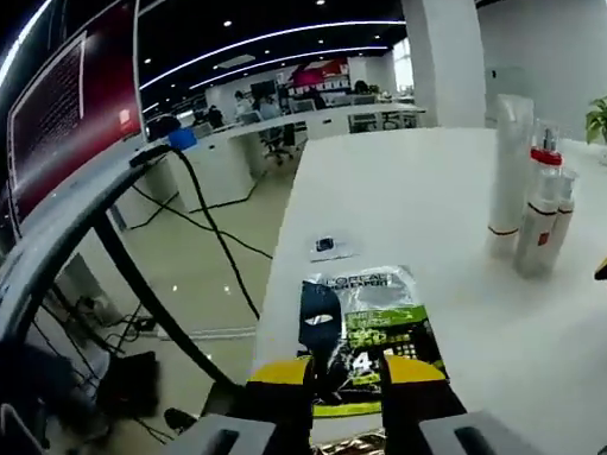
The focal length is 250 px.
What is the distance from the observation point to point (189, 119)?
4.743m

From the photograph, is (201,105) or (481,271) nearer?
(481,271)

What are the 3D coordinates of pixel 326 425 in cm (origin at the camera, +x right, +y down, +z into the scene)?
(1.0, 13.9, 13.5)

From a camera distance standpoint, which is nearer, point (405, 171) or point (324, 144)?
point (405, 171)

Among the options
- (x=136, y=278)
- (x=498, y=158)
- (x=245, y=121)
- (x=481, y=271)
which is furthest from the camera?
(x=245, y=121)

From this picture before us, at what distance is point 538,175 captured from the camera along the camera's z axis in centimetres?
15.3

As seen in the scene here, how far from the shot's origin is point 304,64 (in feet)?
15.346

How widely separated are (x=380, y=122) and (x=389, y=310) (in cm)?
364.5

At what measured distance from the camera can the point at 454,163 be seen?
52.4 cm

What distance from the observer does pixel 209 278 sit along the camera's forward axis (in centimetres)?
159.0

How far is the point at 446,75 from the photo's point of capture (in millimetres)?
1956

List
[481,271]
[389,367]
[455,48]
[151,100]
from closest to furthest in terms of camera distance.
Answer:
[389,367] < [481,271] < [455,48] < [151,100]

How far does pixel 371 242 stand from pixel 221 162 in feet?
7.845

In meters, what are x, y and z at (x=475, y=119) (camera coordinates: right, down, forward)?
(1.857, -1.263, 2.120)

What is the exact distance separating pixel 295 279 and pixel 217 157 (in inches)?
94.30

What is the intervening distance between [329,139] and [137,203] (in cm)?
280.9

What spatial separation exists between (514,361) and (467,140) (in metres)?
0.843

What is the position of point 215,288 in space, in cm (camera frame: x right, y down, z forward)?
(-56.5, 37.1, 148.8)

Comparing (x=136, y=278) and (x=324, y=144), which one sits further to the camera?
(x=324, y=144)

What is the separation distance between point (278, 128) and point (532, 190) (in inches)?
143.95

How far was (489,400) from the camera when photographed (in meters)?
0.109

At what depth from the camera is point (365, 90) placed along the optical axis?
3510mm

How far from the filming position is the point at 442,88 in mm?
2037
